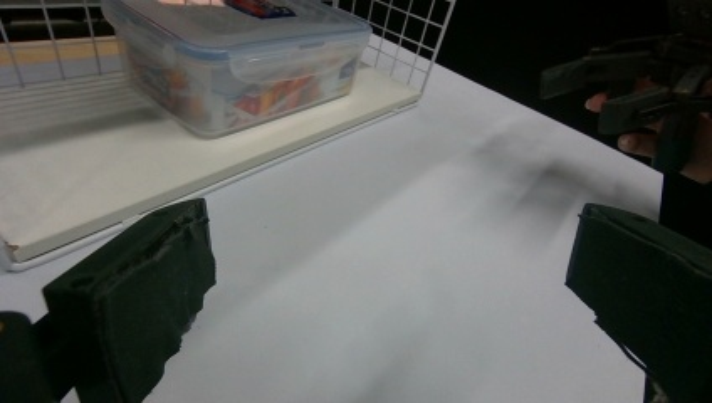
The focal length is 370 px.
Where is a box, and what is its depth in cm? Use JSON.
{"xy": [235, 62], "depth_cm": 23.8}
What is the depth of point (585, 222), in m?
0.08
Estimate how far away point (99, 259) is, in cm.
6.2
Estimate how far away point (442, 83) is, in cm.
52.7
